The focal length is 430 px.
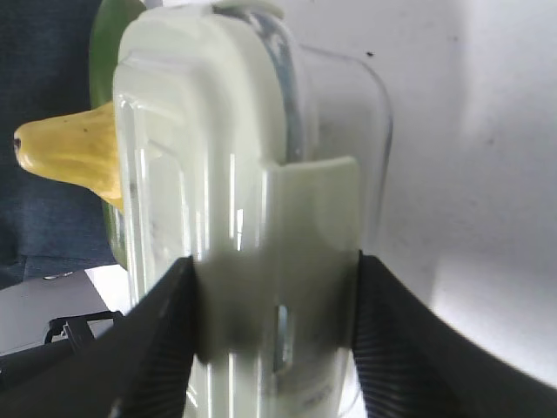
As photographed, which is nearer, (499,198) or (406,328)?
(406,328)

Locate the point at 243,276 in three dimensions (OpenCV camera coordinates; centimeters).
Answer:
(-0.8, 1.8, 9.1)

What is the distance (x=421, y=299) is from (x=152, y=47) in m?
0.107

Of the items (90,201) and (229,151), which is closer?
(229,151)

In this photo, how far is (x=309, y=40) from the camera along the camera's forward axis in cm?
15.3

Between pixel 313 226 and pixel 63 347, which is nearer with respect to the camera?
pixel 313 226

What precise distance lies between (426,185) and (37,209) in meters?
0.259

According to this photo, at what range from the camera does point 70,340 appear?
58.6 centimetres

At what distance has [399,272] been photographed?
137mm

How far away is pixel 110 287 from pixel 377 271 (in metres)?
0.430

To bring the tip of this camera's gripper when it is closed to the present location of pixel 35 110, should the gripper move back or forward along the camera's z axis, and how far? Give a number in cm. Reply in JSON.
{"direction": "forward", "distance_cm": 16.4}

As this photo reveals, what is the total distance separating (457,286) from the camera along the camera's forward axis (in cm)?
12.1

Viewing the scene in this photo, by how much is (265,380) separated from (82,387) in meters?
0.043

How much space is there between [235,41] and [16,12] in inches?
10.15

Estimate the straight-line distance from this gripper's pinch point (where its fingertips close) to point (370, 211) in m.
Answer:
0.040

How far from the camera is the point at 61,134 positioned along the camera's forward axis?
0.182 m

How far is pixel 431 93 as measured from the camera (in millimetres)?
118

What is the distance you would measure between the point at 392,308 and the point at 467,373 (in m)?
0.022

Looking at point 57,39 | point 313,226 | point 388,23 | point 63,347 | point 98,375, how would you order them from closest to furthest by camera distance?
point 98,375 → point 313,226 → point 388,23 → point 57,39 → point 63,347

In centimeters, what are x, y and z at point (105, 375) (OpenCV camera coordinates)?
(-2.7, 2.8, 6.6)

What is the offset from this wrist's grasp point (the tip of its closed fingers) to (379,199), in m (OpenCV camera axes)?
(0.033, -0.023, 0.016)

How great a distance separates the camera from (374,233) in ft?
0.467

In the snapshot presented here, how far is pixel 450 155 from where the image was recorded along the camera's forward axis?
0.380 feet

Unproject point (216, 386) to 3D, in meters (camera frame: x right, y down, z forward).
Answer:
(-0.016, 0.048, 0.108)

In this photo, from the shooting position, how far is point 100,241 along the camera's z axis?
304 mm

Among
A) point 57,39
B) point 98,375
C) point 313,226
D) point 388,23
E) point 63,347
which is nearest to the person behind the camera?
point 98,375

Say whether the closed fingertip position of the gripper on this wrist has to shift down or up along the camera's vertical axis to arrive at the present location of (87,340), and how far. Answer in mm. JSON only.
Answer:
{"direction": "down", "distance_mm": 182}
